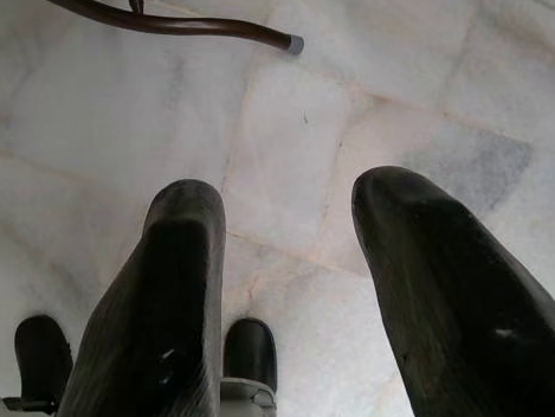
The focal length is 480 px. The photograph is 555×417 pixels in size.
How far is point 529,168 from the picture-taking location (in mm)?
687

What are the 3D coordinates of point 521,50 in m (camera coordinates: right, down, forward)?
(0.346, -0.225, 0.700)

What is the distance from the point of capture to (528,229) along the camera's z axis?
2.234 ft

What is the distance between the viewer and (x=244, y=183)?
2.210ft

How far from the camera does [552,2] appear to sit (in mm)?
707

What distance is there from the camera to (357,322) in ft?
2.155

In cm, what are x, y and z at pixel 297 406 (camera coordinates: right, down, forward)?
(2.6, 26.6, 64.5)

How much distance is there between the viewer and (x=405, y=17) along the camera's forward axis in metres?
0.702

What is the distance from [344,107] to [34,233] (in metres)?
0.480

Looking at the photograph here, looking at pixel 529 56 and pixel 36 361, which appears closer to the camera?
pixel 36 361

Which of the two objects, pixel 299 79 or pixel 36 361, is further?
pixel 299 79

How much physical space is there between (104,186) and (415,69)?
0.477 meters

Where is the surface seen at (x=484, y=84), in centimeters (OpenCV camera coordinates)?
(29.2, -17.5, 69.5)

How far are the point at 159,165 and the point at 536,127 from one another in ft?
1.751

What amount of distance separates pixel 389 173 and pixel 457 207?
0.020 meters

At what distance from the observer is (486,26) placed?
70.3 cm

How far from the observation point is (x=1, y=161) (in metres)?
0.670

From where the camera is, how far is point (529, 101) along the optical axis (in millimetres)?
694

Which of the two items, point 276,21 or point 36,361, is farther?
point 276,21

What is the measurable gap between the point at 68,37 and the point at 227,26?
27.2cm

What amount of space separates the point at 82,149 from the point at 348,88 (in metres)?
0.395
